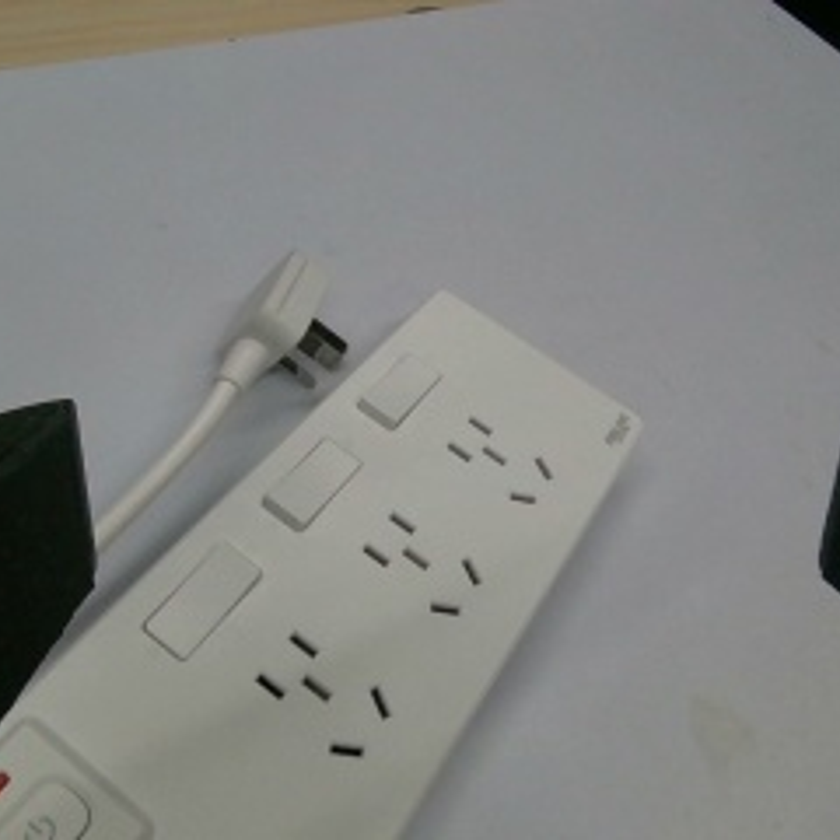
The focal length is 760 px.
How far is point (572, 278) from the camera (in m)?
0.32
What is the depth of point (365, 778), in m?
0.17
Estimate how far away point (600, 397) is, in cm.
25.1
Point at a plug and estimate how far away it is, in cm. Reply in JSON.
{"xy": [278, 334], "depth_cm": 23.4}
